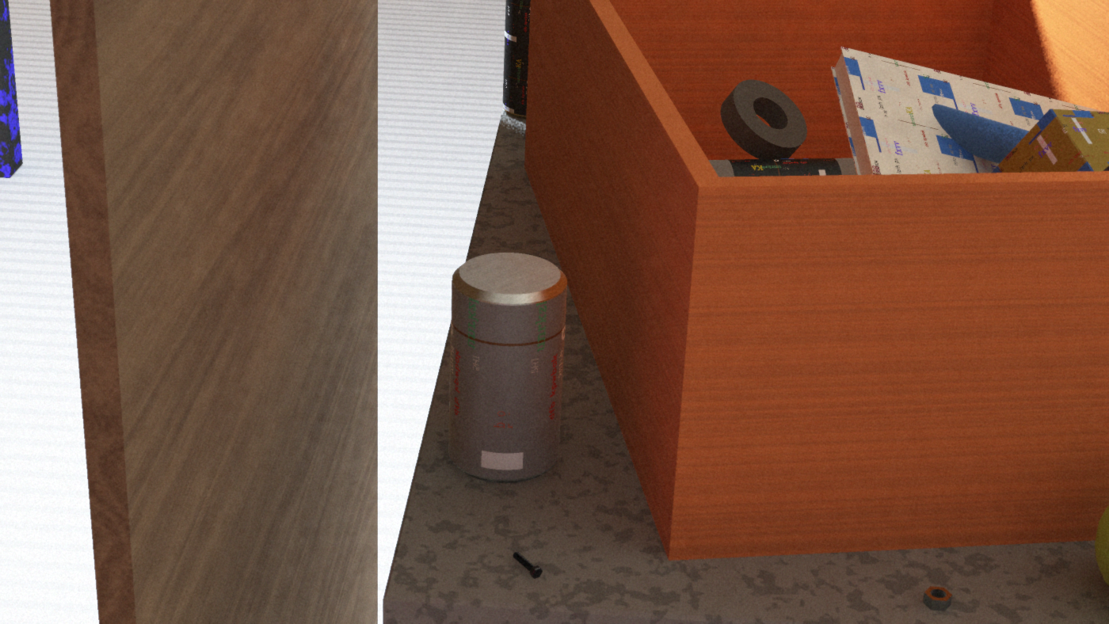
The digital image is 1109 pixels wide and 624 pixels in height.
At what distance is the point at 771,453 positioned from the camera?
98.3cm

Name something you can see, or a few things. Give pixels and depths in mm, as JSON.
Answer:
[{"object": "nut", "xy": [937, 599], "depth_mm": 968}, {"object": "can", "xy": [506, 366], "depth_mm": 1032}]

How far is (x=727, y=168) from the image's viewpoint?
1386mm

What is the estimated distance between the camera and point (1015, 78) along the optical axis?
1479 mm

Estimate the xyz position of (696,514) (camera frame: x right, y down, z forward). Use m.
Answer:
(0.077, 0.110, 0.993)

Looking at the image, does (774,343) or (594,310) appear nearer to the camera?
(774,343)

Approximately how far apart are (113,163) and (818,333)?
0.37 m

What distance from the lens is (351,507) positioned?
1771 mm

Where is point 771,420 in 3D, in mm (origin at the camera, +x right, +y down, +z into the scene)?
(115, 58, 974)

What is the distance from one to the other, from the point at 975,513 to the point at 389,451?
5.398 ft

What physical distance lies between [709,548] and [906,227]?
20.9cm

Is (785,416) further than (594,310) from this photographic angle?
No

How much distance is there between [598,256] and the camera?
47.10 inches

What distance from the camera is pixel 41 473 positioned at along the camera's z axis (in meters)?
2.50

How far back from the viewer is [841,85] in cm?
119.9

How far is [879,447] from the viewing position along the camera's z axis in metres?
0.99

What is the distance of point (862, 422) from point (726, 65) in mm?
590
